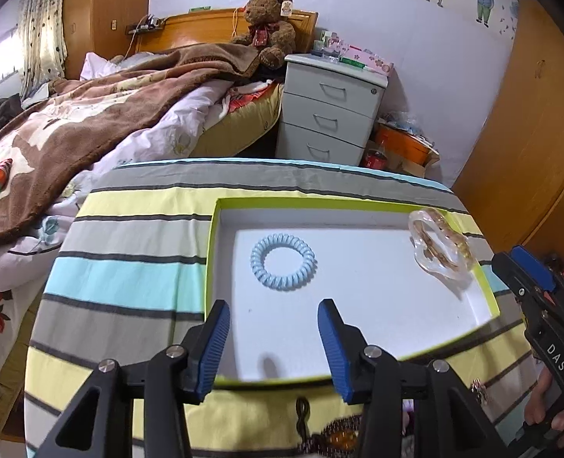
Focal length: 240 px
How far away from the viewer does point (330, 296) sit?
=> roughly 0.188 m
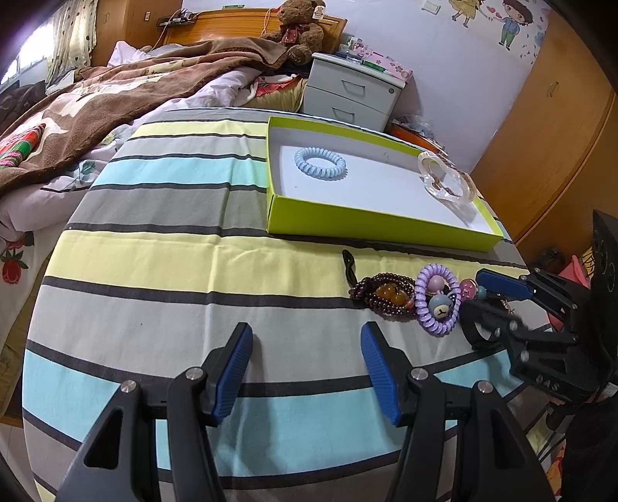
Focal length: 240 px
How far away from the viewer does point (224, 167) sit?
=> roughly 0.200 m
